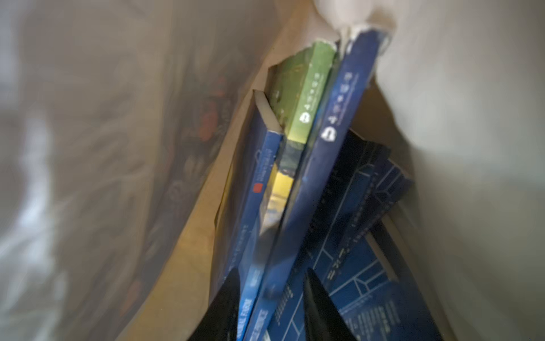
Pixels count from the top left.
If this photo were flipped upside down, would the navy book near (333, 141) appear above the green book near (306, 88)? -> yes
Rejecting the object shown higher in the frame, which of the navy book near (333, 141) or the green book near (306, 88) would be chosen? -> the navy book
